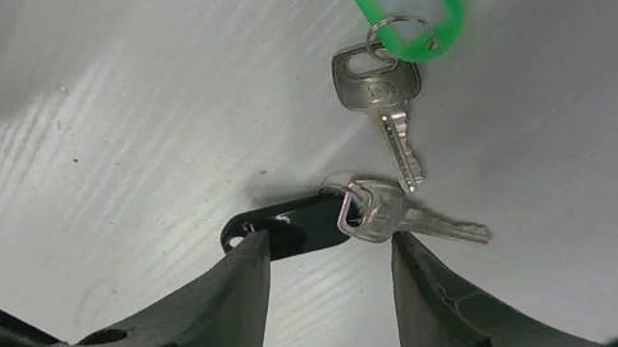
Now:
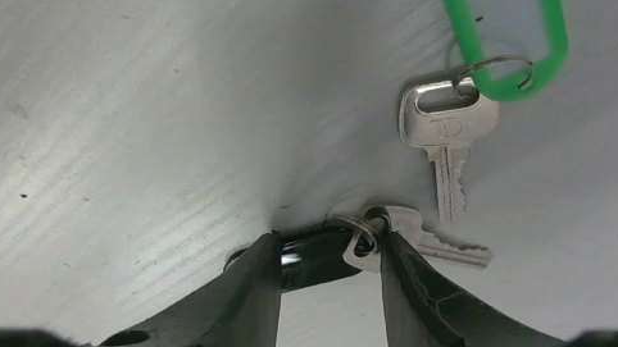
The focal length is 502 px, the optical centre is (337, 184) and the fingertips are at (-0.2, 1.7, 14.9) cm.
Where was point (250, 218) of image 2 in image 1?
[240, 182]
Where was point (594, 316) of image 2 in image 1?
[603, 301]
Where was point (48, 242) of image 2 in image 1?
[96, 202]
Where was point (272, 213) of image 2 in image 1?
[256, 178]
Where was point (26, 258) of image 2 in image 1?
[84, 215]
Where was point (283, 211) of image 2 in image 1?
[266, 177]
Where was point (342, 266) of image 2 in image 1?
[338, 234]
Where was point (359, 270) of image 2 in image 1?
[352, 237]
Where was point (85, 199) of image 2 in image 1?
[116, 163]
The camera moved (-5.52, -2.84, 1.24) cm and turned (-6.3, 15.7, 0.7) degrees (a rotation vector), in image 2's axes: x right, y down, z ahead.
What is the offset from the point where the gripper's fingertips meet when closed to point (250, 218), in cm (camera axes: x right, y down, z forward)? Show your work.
In image 1: (240, 182)
Lens distortion: small
With the camera's turn undone = (240, 182) rotated by (6.3, -15.7, -0.7) degrees = (83, 125)
Parallax in x = 83 − 250 = -167 px
Pixels from centre = 83 − 337 = -254 px
Depth = (focal length × move right − pixels from centre × move ahead) / parallax = (502 × (-5.52) − (-254) × 1.24) / (-167) = (-2771.04 − (-314.96)) / (-167) = -2456.08 / (-167) = 14.7 cm
Right of the camera = (x − centre x) × depth / focal length = (250 − 337) × 14.7 / 502 = -2.5 cm
Down from the camera = (y − centre y) × depth / focal length = (218 − 184) × 14.7 / 502 = 1.0 cm
Offset = (right, down, depth) − fingertips = (-2.5, 1.0, 14.7) − (-0.2, 1.7, 14.9) = (-2.3, -0.7, -0.2) cm
Between the fingers? maybe
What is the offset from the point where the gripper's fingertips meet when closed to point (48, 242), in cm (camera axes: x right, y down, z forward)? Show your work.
In image 1: (96, 202)
Lens distortion: small
With the camera's turn undone = (96, 202) rotated by (6.3, -15.7, -0.7) degrees = (-106, 149)
Parallax in x = -106 − 48 = -154 px
Pixels from centre = -106 − 337 = -443 px
Depth = (focal length × move right − pixels from centre × move ahead) / parallax = (502 × (-5.52) − (-443) × 1.24) / (-154) = (-2771.04 − (-549.32)) / (-154) = -2221.72 / (-154) = 14.4 cm
Right of the camera = (x − centre x) × depth / focal length = (48 − 337) × 14.4 / 502 = -8.3 cm
Down from the camera = (y − centre y) × depth / focal length = (242 − 184) × 14.4 / 502 = 1.7 cm
Offset = (right, down, depth) − fingertips = (-8.3, 1.7, 14.4) − (-0.2, 1.7, 14.9) = (-8.1, 0.0, -0.5) cm
Between the fingers? no
